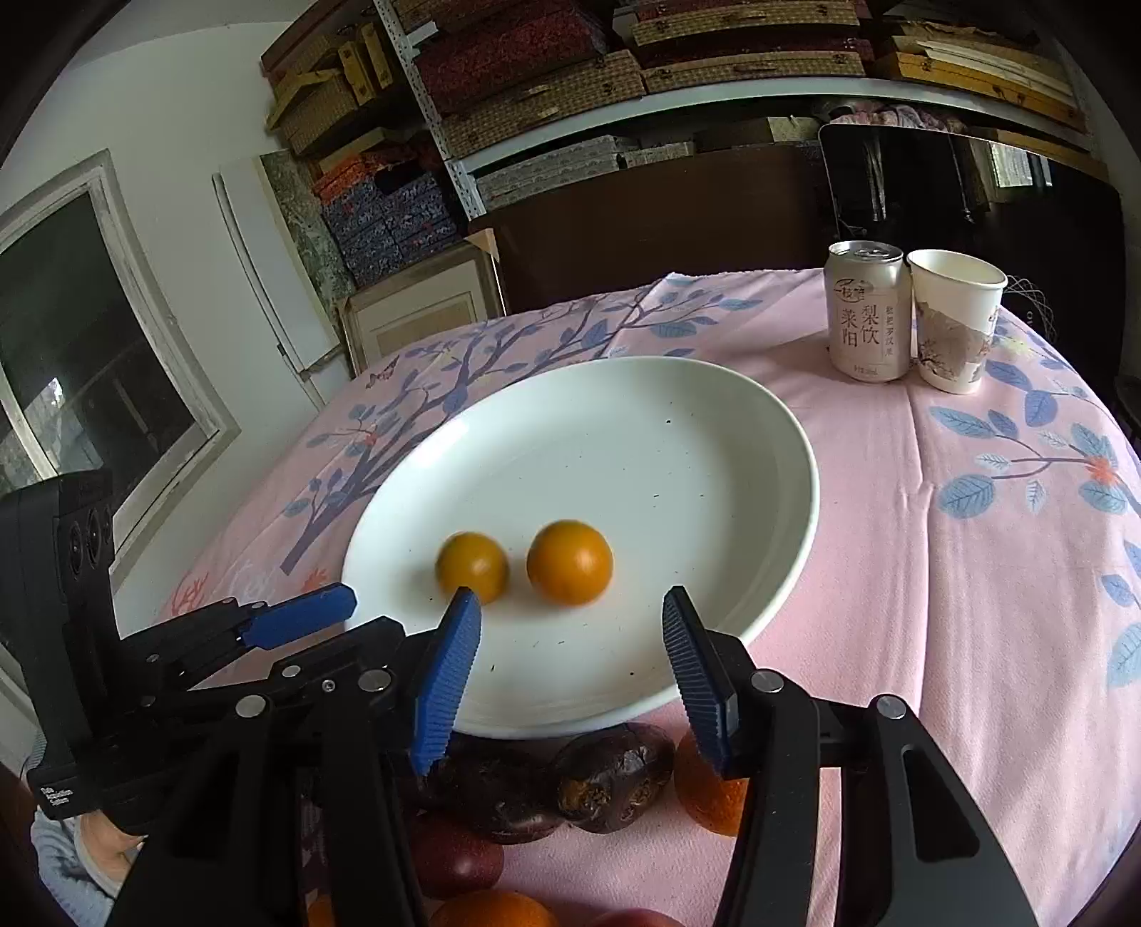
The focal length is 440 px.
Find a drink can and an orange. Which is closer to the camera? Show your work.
Drink can: at (865, 274), depth ≈ 20.3 cm
Orange: at (568, 558), depth ≈ 17.9 cm
Comparison: 17.9 < 20.3
Answer: orange
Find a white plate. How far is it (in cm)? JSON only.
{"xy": [683, 461], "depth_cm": 24.5}
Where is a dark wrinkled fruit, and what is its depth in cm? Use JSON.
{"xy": [607, 774], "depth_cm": 10.8}
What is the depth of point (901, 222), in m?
0.602
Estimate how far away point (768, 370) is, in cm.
29.4
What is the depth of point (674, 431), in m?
0.267
